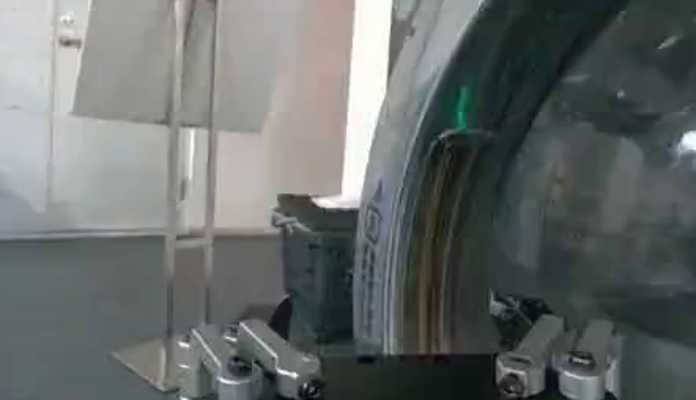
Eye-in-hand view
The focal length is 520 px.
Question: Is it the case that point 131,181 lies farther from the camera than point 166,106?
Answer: Yes.

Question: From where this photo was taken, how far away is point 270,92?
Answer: I'd say 1.66 m.

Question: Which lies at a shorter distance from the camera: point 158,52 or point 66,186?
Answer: Pretty sure it's point 158,52.

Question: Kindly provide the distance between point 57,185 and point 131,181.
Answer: It's about 0.37 m.

